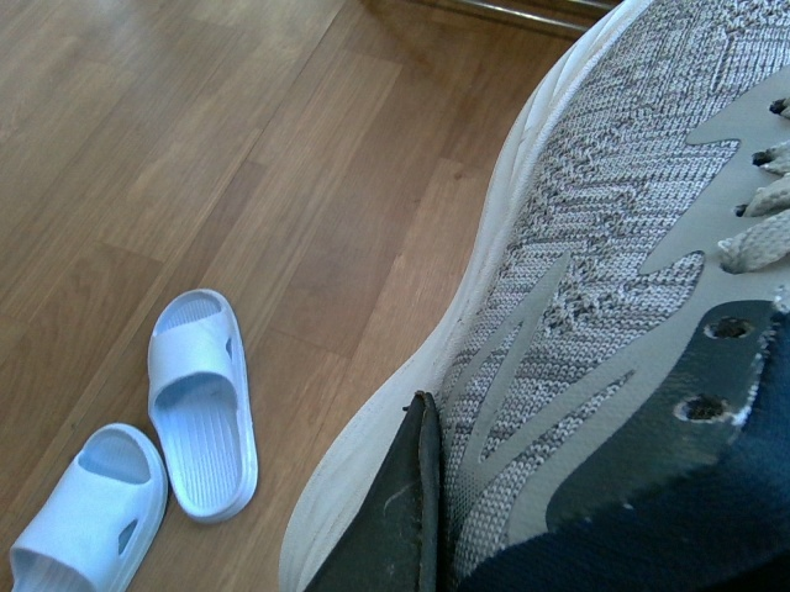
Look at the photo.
(1) Looking at the picture, what's the actual width of the pale foam slide at pixel 199,400 (centimetres)? Tell me briefly.
Solution: Roughly 10 cm.
(2) Guess the length of the pale foam slide at pixel 199,400. Answer in centimetres. Tell me briefly.
Solution: That's around 25 cm.
